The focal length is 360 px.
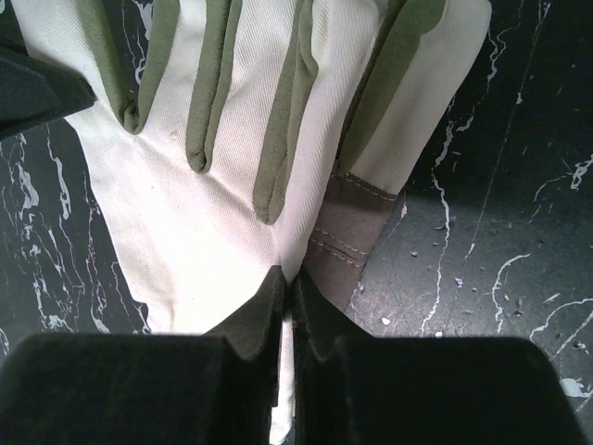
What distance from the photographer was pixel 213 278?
0.564ft

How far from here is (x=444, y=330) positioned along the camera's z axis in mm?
178

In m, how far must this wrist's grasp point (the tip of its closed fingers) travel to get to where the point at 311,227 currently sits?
0.032

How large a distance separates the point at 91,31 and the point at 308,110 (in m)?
0.100

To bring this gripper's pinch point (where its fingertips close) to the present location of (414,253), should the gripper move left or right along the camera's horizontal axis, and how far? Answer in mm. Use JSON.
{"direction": "right", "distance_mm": 59}

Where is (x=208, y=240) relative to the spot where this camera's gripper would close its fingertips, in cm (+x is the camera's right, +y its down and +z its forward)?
(-3.7, -1.3, 1.4)

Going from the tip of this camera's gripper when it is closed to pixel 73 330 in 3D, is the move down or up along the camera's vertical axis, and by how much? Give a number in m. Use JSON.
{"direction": "down", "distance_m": 0.084}

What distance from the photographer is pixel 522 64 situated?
0.133 m

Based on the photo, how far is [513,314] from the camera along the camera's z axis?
0.161 meters

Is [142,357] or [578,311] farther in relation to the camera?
[578,311]

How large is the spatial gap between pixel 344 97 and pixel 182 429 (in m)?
0.097

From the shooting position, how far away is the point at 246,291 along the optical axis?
0.165 metres

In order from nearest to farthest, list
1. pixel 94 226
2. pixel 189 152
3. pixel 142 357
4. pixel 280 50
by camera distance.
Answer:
pixel 142 357 → pixel 280 50 → pixel 189 152 → pixel 94 226

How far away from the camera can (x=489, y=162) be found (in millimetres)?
148

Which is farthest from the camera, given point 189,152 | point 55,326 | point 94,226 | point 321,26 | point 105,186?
point 55,326

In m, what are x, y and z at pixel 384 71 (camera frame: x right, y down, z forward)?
(0.029, -0.052, 0.122)

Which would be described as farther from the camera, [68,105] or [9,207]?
[9,207]

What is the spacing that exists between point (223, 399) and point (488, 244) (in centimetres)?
15.2

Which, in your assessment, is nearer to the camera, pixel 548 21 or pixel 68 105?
pixel 548 21

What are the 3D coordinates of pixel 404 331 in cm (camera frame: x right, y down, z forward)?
(5.6, 5.4, 18.8)

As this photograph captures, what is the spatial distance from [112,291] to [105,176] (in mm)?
166

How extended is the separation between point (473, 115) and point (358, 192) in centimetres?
5.8

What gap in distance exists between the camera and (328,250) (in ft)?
0.476

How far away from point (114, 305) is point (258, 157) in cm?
24.3

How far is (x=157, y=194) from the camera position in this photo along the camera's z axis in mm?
165

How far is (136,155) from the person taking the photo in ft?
0.525

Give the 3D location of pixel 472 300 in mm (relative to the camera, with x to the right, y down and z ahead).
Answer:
(81, 34, 167)
